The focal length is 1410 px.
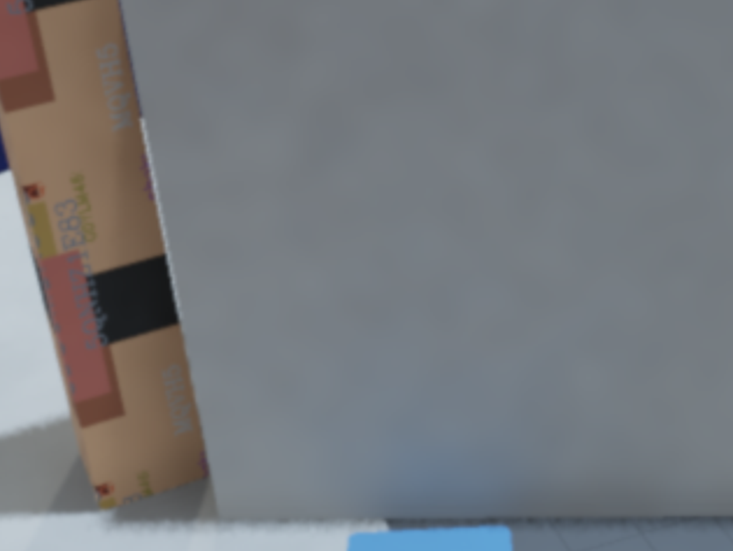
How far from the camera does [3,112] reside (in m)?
0.427

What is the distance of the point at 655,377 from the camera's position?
44.5 cm

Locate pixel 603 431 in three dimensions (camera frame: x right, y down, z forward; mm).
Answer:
(76, 50, 458)

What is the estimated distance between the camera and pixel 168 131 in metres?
0.415

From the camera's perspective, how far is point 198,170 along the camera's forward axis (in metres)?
0.421

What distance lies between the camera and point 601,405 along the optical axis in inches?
17.81

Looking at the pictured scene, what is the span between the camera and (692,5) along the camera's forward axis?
0.380 meters

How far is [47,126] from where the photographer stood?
0.429 meters

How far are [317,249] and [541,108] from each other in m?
0.082

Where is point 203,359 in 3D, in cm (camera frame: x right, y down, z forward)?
(-5.3, 2.7, 45.8)

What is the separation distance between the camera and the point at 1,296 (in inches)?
25.18

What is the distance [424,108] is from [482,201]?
0.035 meters

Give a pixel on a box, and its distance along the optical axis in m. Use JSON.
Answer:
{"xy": [84, 189], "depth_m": 0.443}
